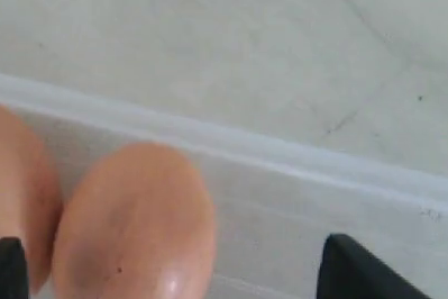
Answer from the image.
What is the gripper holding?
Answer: Nothing that can be seen
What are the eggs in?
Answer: A clear or whitish container
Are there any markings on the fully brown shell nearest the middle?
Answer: Yes, it has a small dark speck low on its shell.
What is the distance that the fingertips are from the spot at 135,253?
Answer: About 0.5 inches.
